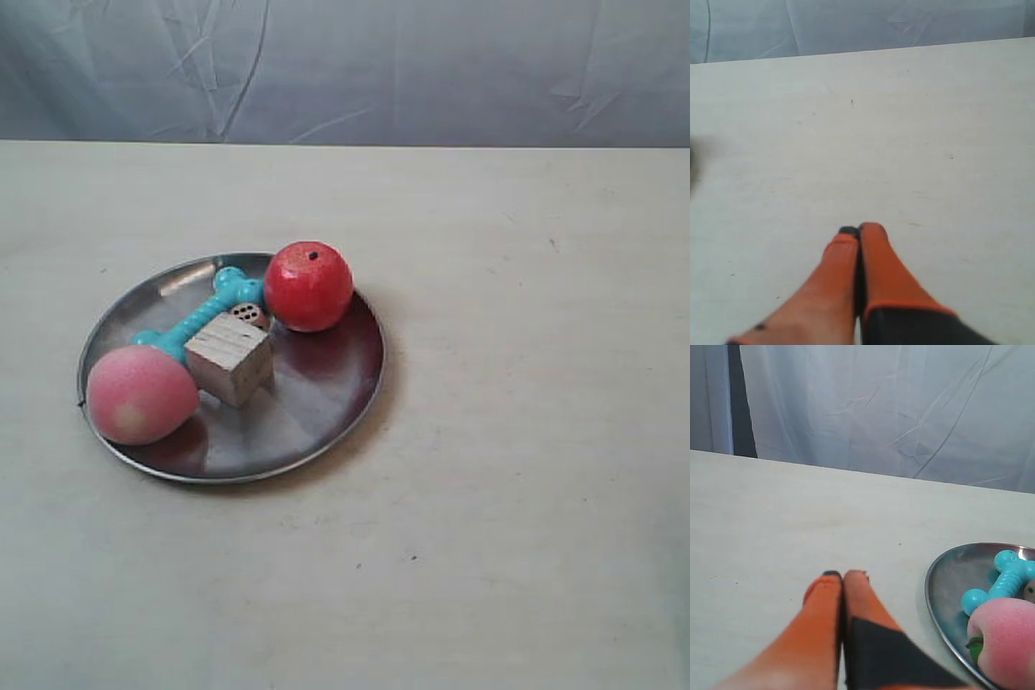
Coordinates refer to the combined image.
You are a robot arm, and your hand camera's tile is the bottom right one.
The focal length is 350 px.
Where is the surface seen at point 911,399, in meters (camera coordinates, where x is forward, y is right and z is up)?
(0.769, 0.107, 0.255)

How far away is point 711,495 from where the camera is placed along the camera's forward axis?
555 mm

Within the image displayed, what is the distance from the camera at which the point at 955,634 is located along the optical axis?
1.227 feet

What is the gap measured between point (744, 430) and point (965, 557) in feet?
2.60

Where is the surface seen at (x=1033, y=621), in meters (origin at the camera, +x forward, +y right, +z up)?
(0.303, 0.138, -0.084)

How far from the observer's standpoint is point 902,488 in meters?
0.67

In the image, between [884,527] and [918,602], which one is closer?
[918,602]

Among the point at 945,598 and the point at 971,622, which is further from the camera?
the point at 945,598

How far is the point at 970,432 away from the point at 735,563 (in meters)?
0.59

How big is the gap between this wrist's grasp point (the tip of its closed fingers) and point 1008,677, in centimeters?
23.9

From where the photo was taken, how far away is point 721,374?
0.95 meters

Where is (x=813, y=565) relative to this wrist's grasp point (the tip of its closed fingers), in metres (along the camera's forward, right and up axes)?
(0.318, -0.055, -0.033)

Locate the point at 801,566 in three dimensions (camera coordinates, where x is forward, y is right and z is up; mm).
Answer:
(434, -75, -60)

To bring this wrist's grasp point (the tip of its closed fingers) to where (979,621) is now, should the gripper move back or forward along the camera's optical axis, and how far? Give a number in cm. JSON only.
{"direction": "forward", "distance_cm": 20.7}

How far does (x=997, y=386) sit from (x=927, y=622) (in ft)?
1.82

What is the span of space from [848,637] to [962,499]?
603 mm

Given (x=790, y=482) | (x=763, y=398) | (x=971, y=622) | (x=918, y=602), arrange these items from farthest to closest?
1. (x=763, y=398)
2. (x=790, y=482)
3. (x=918, y=602)
4. (x=971, y=622)

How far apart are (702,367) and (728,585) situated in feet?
2.62

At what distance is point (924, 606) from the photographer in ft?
1.32

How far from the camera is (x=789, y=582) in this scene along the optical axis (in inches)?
16.03

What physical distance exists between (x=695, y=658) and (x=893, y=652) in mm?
297

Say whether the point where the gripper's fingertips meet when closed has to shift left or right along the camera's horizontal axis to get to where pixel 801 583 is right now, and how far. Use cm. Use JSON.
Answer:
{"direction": "left", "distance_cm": 6.4}

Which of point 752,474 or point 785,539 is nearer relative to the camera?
point 785,539

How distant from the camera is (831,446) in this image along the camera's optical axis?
0.85m

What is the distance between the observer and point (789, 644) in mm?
74

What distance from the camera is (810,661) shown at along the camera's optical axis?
0.224 ft

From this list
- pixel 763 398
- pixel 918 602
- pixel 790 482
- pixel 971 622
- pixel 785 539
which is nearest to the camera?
pixel 971 622
